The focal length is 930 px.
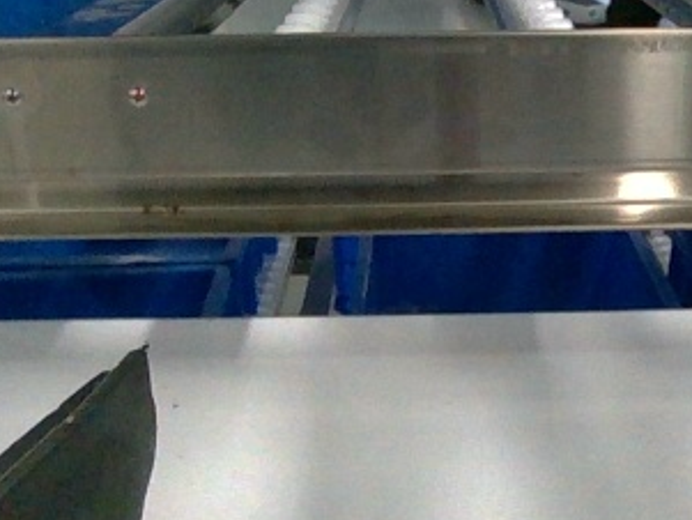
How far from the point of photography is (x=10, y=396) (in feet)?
1.611

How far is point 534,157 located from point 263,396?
7.06 inches

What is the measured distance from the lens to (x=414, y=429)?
450 mm

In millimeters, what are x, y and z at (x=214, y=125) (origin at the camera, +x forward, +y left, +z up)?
(421, 58, 60)

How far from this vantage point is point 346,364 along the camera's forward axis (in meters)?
0.490

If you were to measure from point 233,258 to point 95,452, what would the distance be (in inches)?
40.39

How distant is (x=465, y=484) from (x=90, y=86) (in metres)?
0.241

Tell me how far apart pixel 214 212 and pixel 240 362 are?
0.288 feet

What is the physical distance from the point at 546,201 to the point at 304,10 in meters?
0.257

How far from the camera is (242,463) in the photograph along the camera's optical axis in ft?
1.443

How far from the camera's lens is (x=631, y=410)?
44.7cm

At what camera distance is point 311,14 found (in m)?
0.574

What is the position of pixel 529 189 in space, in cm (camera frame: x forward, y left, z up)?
(43.6, -8.8, 3.3)

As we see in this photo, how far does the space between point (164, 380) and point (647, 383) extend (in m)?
0.245

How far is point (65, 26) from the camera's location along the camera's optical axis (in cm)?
45.3

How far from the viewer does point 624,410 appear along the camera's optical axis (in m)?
0.448

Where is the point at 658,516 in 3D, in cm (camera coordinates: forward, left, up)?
(39.5, -13.4, -11.0)

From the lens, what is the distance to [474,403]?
0.460 metres
